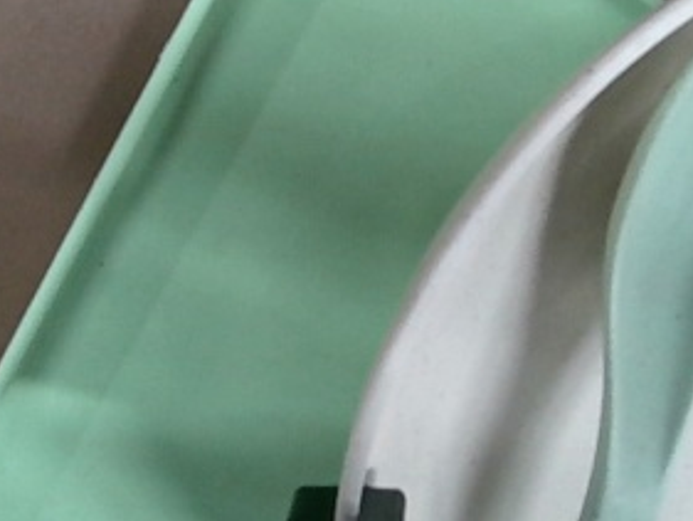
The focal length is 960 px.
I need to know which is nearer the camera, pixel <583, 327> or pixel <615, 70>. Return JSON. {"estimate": "pixel <615, 70>"}
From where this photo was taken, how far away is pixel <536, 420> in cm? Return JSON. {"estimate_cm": 17.9}
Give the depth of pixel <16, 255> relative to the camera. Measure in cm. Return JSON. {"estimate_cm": 19.3}
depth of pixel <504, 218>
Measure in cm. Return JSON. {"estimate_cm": 15.3}
